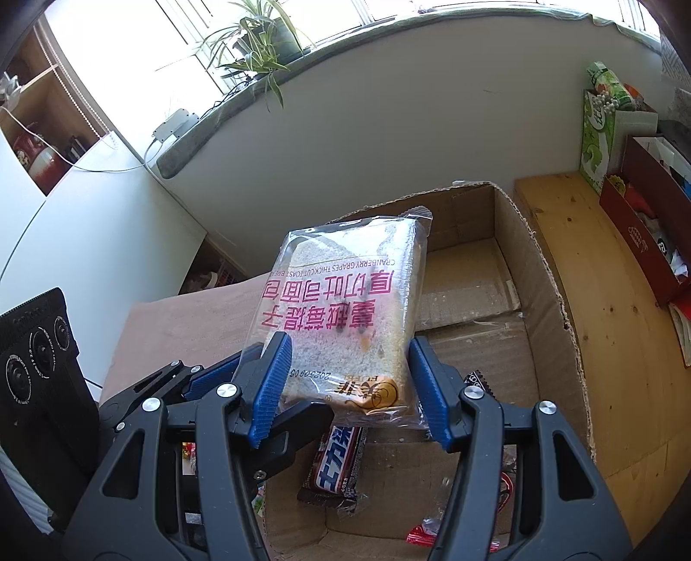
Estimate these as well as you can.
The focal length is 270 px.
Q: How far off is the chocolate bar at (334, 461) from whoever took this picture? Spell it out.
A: fourteen centimetres
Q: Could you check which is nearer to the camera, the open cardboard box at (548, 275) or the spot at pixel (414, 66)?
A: the open cardboard box at (548, 275)
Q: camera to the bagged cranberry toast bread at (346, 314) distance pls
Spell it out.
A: twelve centimetres
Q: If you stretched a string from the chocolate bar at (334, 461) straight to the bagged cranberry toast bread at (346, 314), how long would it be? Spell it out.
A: ten centimetres
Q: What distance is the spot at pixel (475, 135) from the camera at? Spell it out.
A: forty-eight centimetres
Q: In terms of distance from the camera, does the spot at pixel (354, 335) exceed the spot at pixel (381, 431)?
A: nope
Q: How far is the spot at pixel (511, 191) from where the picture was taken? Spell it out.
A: fifty-eight centimetres
